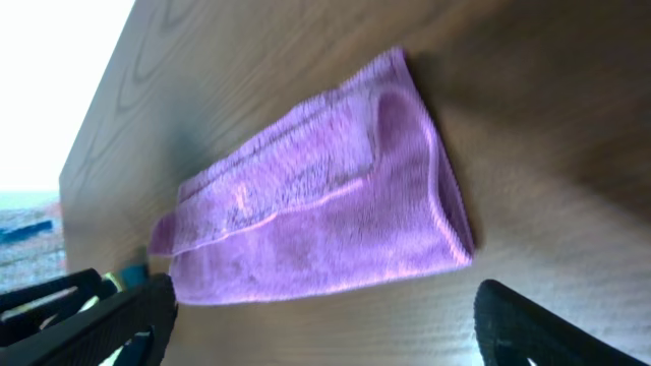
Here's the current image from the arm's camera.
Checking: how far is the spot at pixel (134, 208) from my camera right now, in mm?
478 mm.
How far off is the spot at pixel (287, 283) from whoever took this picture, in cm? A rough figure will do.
24 cm.
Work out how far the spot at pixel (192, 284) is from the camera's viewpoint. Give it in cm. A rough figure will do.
34 cm.
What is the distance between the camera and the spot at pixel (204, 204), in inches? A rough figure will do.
12 in.
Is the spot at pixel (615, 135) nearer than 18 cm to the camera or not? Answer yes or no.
Yes.
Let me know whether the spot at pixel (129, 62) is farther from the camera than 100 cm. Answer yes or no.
No.
